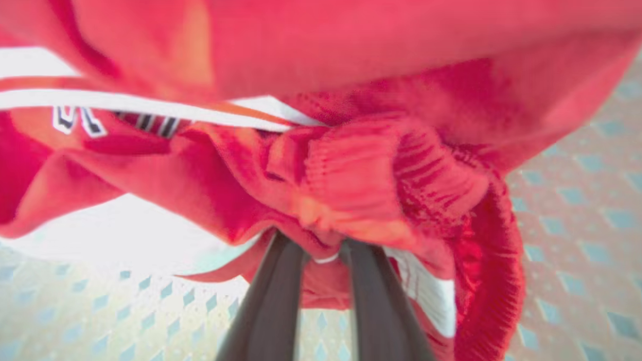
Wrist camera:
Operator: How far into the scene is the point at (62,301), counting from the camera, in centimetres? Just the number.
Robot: 10.3
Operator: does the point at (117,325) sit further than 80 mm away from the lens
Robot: Yes.
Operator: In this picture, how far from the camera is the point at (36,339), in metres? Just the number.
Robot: 0.091
